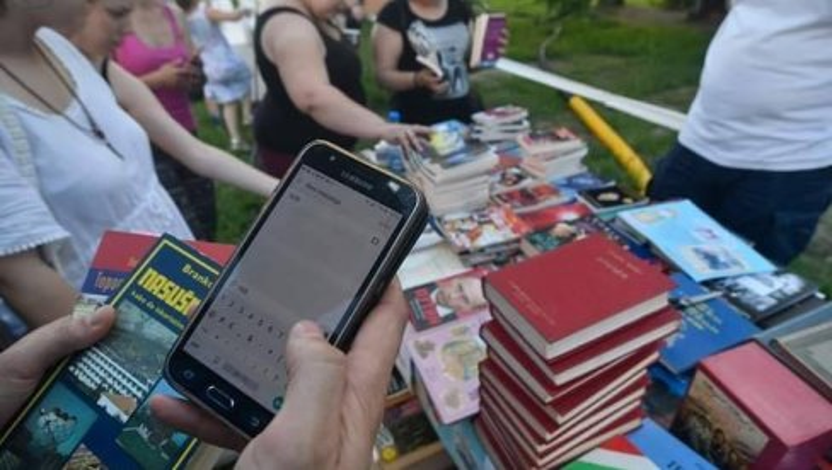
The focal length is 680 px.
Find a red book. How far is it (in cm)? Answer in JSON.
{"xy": [583, 353], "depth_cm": 63.5}
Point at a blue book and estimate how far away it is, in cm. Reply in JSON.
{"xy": [694, 240], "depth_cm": 91.1}
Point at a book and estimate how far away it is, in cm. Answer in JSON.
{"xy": [575, 292], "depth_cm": 65.7}
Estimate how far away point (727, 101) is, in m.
1.056
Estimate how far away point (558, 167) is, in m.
1.159
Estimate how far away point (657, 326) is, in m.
0.663
